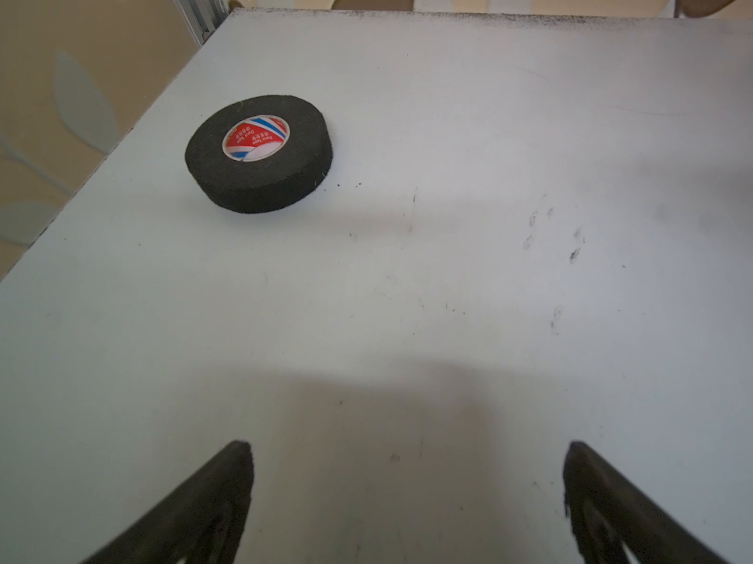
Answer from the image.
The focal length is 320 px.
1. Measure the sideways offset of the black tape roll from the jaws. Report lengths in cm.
9.3cm to the left
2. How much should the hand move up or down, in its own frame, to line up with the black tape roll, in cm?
6.4cm up
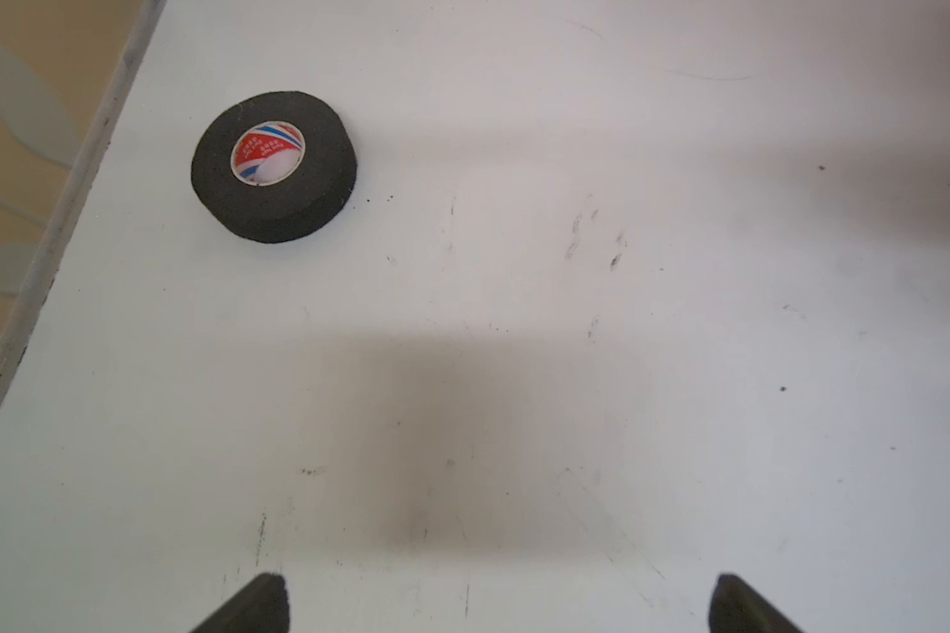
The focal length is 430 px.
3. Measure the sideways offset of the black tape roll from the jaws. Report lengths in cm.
12.4cm to the left
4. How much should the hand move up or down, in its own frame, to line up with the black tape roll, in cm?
5.4cm up
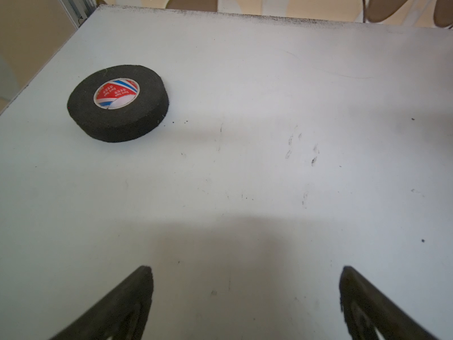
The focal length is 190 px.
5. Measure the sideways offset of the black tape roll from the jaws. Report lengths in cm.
12.5cm to the left
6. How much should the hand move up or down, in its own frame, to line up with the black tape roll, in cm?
5.9cm up
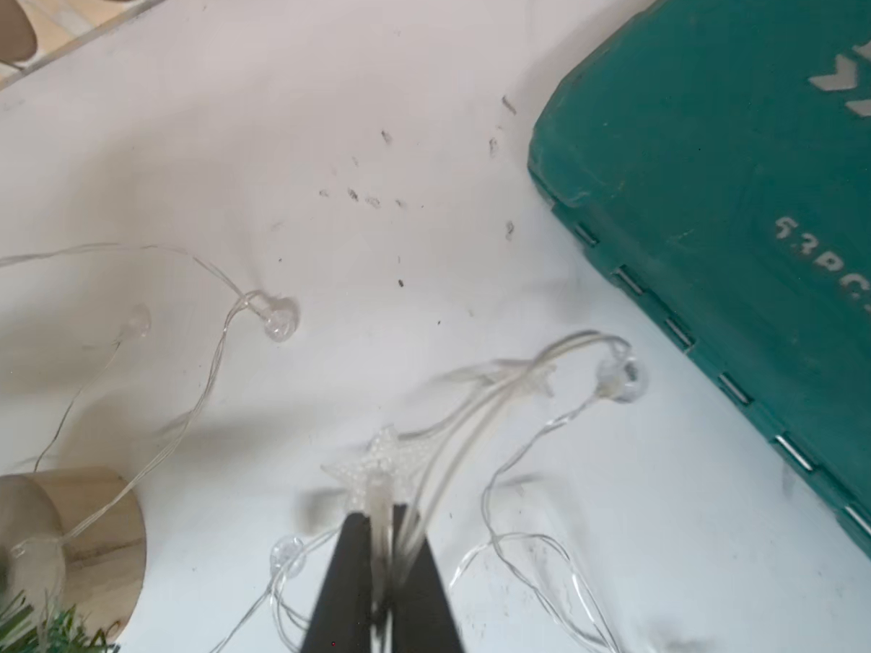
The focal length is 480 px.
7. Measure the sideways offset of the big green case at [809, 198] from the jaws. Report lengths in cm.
14.8cm to the right
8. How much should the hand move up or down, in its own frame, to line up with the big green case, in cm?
3.3cm up
